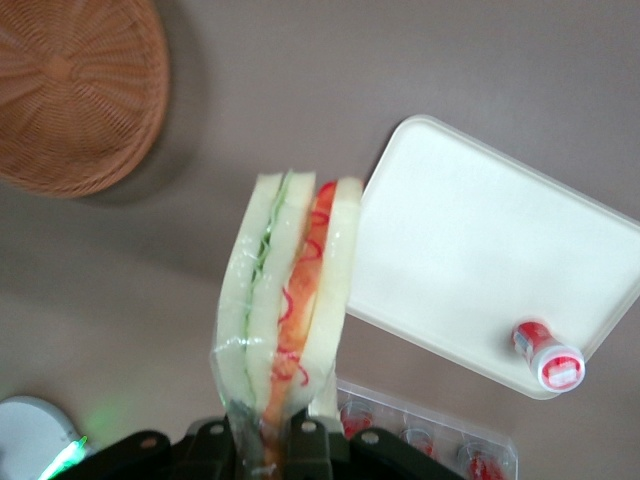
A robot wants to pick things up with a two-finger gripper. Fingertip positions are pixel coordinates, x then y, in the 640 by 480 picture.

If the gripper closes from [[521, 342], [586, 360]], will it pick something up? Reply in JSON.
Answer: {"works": true}

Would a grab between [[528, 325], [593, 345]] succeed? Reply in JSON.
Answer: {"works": false, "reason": "slips"}

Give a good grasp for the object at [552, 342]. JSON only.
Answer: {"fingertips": [[524, 377], [577, 340]]}

